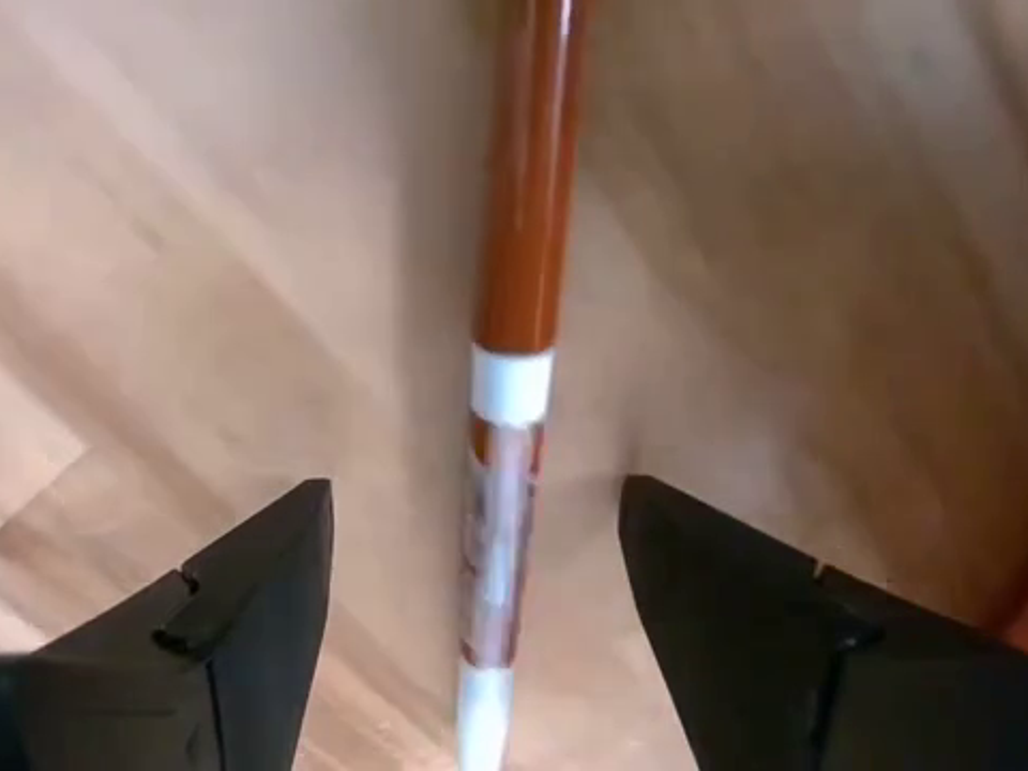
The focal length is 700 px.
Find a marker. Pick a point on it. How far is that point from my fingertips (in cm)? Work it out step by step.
Where the fingertips would meet: at (488, 506), depth ≈ 10.9 cm
Marker: at (519, 243), depth ≈ 9.1 cm
Ahead = object depth - fingertip depth = 9.1 - 10.9 = -1.8 cm
Right of the fingertips ≈ 0.2 cm
Down from the fingertips ≈ -3.8 cm
Total distance = sqrt(ahead^2 + right^2 + down^2) = sqrt((-1.8)^2 + 0.2^2 + (-3.8)^2) = 4.2 cm
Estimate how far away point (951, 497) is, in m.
0.11
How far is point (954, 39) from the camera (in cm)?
8.4
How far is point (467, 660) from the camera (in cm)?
13.0
